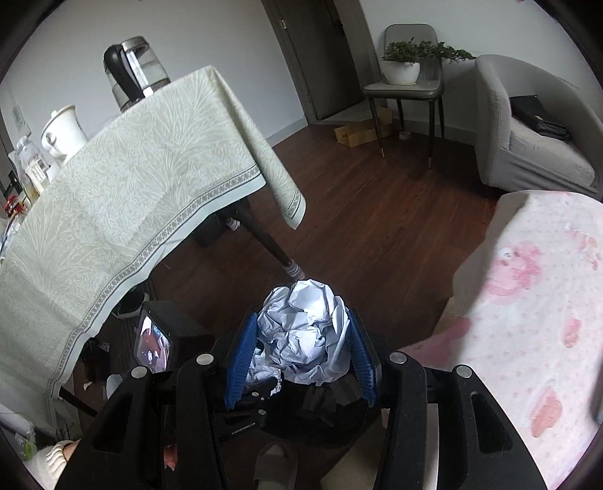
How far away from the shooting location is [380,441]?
16.02 inches

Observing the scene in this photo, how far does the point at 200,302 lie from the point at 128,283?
1.837 feet

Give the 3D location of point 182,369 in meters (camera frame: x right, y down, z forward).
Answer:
(-0.042, 0.041, 0.067)

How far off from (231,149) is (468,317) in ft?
1.45

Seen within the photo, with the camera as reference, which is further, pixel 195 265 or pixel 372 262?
pixel 195 265

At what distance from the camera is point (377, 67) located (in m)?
1.15

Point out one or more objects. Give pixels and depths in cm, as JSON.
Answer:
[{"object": "pale green cloth", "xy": [124, 196], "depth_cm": 31.0}]

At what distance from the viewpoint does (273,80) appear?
157.3 cm

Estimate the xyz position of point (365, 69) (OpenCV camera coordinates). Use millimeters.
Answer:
(717, -2036, 1882)

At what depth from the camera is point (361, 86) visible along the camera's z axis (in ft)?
6.92

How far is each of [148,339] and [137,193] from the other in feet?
1.00

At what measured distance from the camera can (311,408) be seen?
1.688 feet

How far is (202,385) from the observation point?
62 millimetres

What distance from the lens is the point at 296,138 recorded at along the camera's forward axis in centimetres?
185.8

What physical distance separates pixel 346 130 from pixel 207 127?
1.37 metres

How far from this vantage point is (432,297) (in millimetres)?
630

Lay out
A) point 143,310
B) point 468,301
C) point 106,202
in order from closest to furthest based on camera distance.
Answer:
point 468,301 < point 143,310 < point 106,202

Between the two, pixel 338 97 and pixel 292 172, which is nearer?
pixel 292 172
